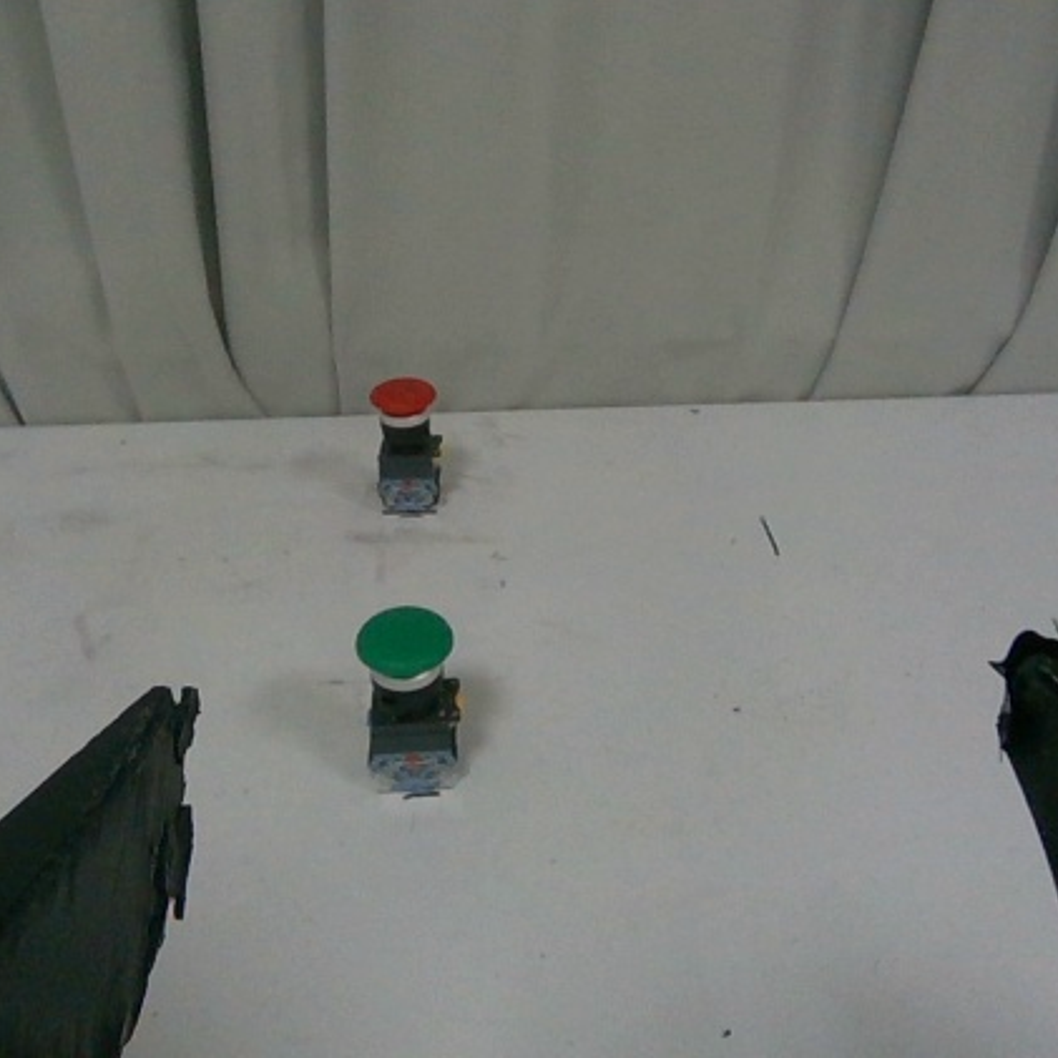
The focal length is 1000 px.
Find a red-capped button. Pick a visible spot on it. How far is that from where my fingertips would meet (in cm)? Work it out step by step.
Where the fingertips would meet: at (554, 691), depth ~ 10.0 cm
Red-capped button: at (398, 398), depth ~ 57.6 cm
Forward = object depth - fingertip depth = 57.6 - 10.0 = 47.6 cm
Right of the fingertips ~ -5.2 cm
Down from the fingertips ~ -6.2 cm
Straight-line distance = sqrt(forward**2 + right**2 + down**2) = sqrt(47.6**2 + (-5.2)**2 + (-6.2)**2) = 48.3 cm
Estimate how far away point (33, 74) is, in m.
0.566
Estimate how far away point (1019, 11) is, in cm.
54.4
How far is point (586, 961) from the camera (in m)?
0.356
